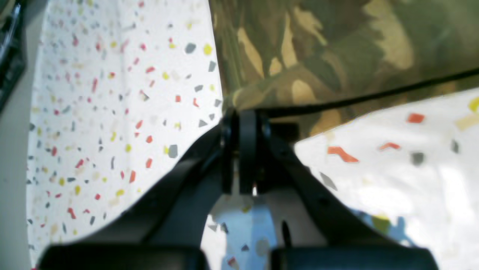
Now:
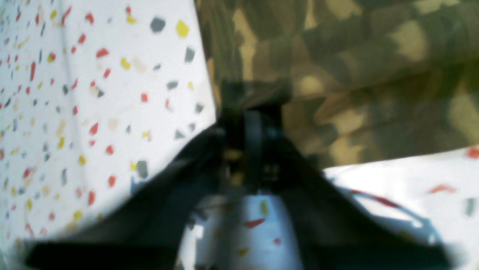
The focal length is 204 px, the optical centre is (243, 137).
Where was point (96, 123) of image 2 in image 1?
[141, 120]
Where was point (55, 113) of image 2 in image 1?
[111, 115]
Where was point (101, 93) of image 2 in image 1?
[147, 98]
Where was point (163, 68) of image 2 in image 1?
[192, 76]
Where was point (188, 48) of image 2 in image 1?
[211, 62]
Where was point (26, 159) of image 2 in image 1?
[82, 151]
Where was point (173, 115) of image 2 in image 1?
[198, 109]
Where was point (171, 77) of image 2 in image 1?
[198, 82]
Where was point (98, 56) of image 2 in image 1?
[147, 72]
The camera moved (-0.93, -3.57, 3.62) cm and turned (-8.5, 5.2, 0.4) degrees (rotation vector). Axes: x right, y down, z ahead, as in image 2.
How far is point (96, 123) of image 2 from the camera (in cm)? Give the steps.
In image 1: (141, 120)
Lens distortion: small
Without the rotation = (141, 120) rotated by (8.5, -5.2, -0.4) degrees = (114, 88)
Shift in y = 88 - 123 = -35 px
Pixels from centre = 88 - 137 = -49 px
Depth = (focal length · move down - pixels from centre · move ahead) / shift = (204 · (-3.57) - (-49) · 3.62) / (-35) = (-728.28 - (-177.38)) / (-35) = -550.9 / (-35) = 15.7 cm
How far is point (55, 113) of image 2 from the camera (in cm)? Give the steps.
In image 1: (111, 115)
Lens distortion: small
Without the rotation = (111, 115) rotated by (8.5, -5.2, -0.4) degrees = (78, 82)
Shift in y = 82 - 113 = -31 px
Pixels from centre = 82 - 137 = -55 px
Depth = (focal length · move down - pixels from centre · move ahead) / shift = (204 · (-3.57) - (-55) · 3.62) / (-31) = (-728.28 - (-199.1)) / (-31) = -529.18 / (-31) = 17.1 cm
